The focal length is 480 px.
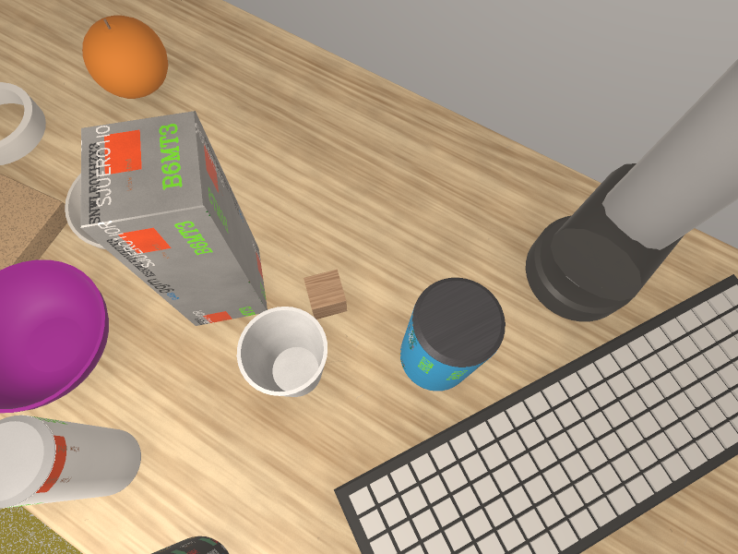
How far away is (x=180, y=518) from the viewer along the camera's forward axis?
1.314 feet

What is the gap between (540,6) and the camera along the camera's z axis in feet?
2.13

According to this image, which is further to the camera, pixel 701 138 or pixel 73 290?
pixel 73 290

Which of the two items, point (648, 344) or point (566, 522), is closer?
point (566, 522)

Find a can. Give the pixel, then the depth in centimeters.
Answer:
[63,461], 30.4 centimeters

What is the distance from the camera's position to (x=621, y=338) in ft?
1.47

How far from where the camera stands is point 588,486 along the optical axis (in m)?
0.40

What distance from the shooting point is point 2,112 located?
54.6cm

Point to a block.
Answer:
(326,294)

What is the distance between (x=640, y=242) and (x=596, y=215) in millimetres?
37

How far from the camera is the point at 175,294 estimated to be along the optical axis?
380 mm

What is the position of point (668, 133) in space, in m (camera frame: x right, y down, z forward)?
(0.188, -0.090, 0.304)

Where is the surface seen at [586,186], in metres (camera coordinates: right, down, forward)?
(0.235, -0.097, 0.524)

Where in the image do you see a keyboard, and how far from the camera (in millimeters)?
[567,446], 410 millimeters

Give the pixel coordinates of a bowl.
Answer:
(47, 332)

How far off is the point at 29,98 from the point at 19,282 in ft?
0.72

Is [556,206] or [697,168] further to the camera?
[556,206]

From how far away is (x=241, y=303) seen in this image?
42.9 centimetres

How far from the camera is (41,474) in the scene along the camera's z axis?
28.9cm

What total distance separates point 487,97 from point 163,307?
2.092 feet

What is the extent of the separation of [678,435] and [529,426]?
12.7cm
